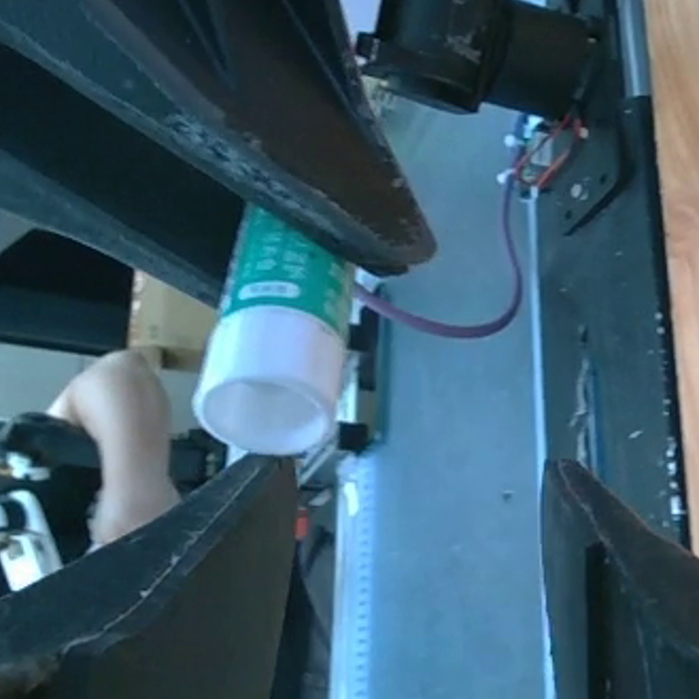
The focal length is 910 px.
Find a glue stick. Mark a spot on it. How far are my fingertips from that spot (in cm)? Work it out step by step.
Where the fingertips would meet: at (415, 471), depth ≈ 14.9 cm
Glue stick: at (270, 381), depth ≈ 12.2 cm
Ahead = object depth − fingertip depth = 12.2 − 14.9 = -2.7 cm
Right of the fingertips ≈ -1.8 cm
Down from the fingertips ≈ -1.5 cm
Straight-line distance = √(ahead² + right² + down²) = √((-2.7)² + (-1.8)² + (-1.5)²) = 3.6 cm
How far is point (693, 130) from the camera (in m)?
0.450
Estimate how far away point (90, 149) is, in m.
0.143
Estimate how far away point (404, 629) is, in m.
0.725
